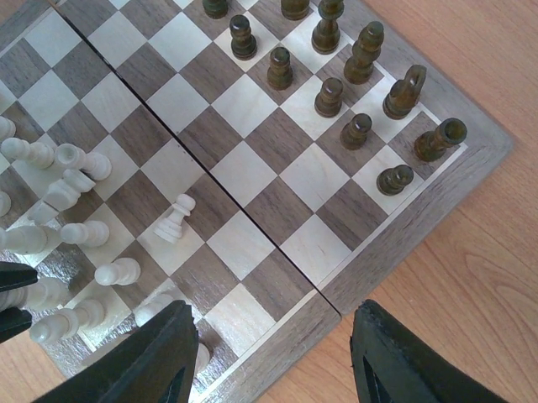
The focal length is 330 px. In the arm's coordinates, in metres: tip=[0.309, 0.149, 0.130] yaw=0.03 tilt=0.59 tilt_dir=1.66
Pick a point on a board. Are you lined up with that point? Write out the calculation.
Board: at (258, 310)
Going straight down, the gripper lands at: (280, 283)
Error right in the image ~ -0.012 m
Error up in the image ~ -0.015 m
Image right, in the arm's axes = (cos(yaw), sin(yaw)) = (cos(0.03), sin(0.03)) = (1.000, 0.030)
Image up, in the arm's axes = (-sin(yaw), cos(yaw)) = (-0.030, 1.000)
Move = error right * image right + error up * image up = -0.012 * (1.000, 0.030) + (-0.015) * (-0.030, 1.000) = (-0.012, -0.015) m
Goal = tip + move = (0.309, 0.149) + (-0.012, -0.015) = (0.297, 0.134) m
Length of the move = sqrt((-0.012)**2 + (-0.015)**2) = 0.019 m
Lined up (within 0.02 m)? 0.019 < 0.02, so yes
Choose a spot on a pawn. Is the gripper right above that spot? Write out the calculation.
Pawn: at (244, 41)
Going straight down, the gripper lands at: (280, 283)
Error right in the image ~ -0.020 m
Error up in the image ~ 0.139 m
Image right, in the arm's axes = (cos(yaw), sin(yaw)) = (cos(0.03), sin(0.03)) = (1.000, 0.030)
Image up, in the arm's axes = (-sin(yaw), cos(yaw)) = (-0.030, 1.000)
Move = error right * image right + error up * image up = -0.020 * (1.000, 0.030) + 0.139 * (-0.030, 1.000) = (-0.024, 0.138) m
Goal = tip + move = (0.309, 0.149) + (-0.024, 0.138) = (0.285, 0.287) m
Length of the move = sqrt((-0.024)**2 + 0.138**2) = 0.140 m
Lined up (within 0.02 m)? 0.140 >= 0.02, so no
